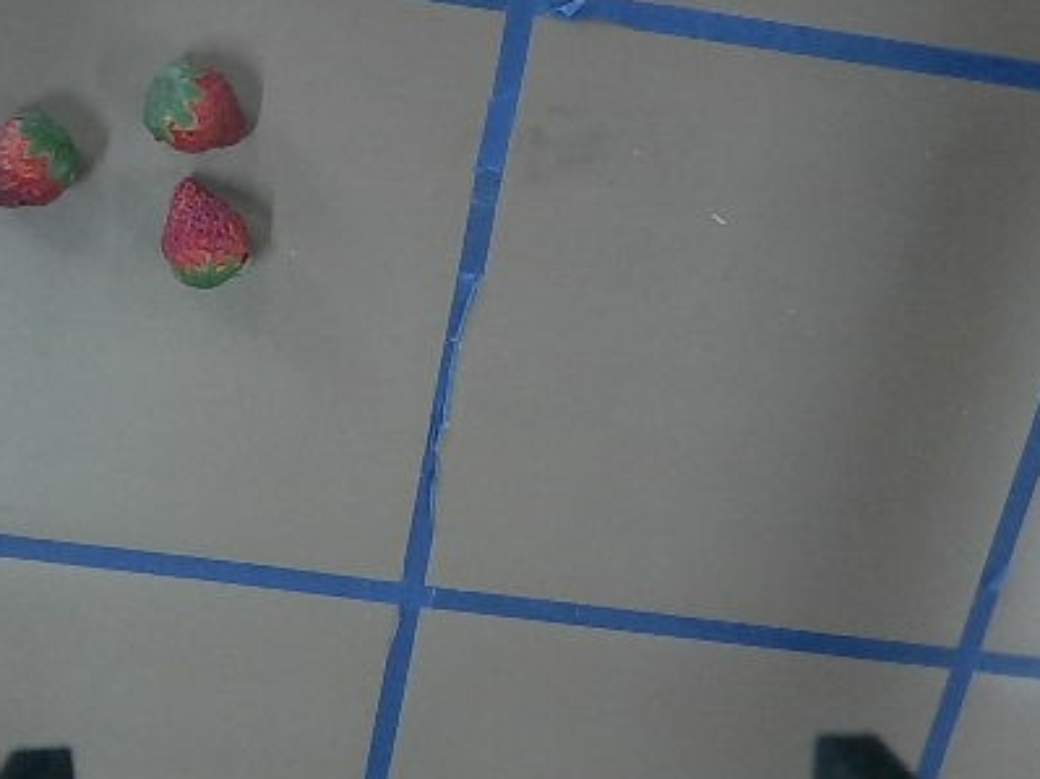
Input: What width must the gripper clear to close on the strawberry at (204,238)? Tell me briefly.
Output: The strawberry at (204,238) has a width of 3.2 cm.
Input: From this vantage point, how far off is the strawberry at (204,238)? Tell me briefly.
Output: Relative to the camera, the strawberry at (204,238) sits at a depth of 42.3 cm.
